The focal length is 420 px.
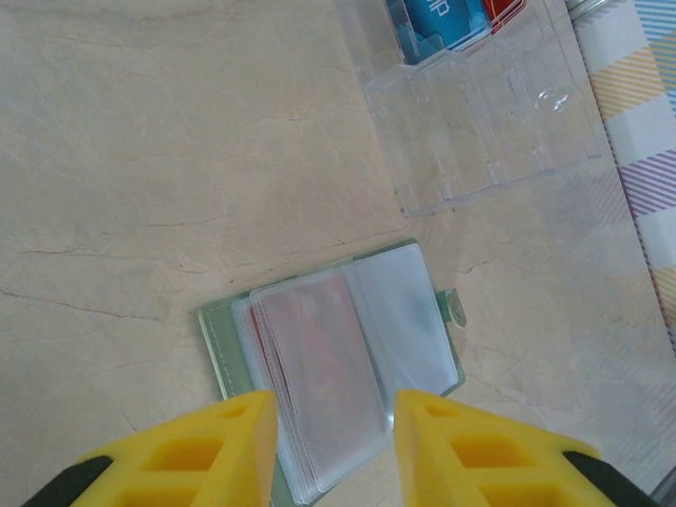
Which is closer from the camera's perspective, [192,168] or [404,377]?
[192,168]

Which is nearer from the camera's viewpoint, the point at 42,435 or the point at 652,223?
the point at 42,435

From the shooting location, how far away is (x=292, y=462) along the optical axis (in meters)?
0.195

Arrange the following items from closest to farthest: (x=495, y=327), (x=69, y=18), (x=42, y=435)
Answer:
1. (x=42, y=435)
2. (x=69, y=18)
3. (x=495, y=327)

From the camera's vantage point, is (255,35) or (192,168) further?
(255,35)

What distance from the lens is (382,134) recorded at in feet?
0.991

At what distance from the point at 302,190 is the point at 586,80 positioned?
65.6 centimetres

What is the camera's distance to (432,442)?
0.067m

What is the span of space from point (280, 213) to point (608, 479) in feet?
0.632

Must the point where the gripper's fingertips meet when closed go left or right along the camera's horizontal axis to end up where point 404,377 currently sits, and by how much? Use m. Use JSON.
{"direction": "right", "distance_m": 0.043}

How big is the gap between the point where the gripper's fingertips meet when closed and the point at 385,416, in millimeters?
153

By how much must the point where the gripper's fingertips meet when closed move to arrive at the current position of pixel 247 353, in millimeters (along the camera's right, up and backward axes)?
(-41, -11, -103)

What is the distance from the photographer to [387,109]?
1.025ft

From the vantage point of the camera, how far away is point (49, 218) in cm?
16.1

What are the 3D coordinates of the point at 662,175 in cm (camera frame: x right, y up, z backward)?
(51.6, 12.3, -64.0)

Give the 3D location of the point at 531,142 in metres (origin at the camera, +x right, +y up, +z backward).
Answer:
(0.224, 0.126, -0.461)

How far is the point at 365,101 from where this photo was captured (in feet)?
0.984

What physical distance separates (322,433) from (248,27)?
23.6 cm

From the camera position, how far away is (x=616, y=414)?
41.7cm

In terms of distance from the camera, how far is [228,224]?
208mm

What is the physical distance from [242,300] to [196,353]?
33mm

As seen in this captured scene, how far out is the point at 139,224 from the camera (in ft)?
0.597

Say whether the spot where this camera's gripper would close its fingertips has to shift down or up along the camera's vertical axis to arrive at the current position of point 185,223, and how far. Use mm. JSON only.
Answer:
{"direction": "up", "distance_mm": 50}

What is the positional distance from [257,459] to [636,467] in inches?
19.71

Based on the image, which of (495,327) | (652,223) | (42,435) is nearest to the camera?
(42,435)

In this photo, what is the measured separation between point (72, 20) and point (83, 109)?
0.044 meters

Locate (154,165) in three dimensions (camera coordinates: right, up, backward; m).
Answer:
(-0.083, 0.042, -0.193)
